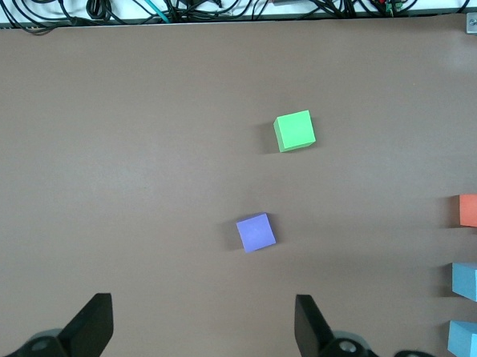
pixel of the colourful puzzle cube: colourful puzzle cube not found
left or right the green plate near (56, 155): not visible
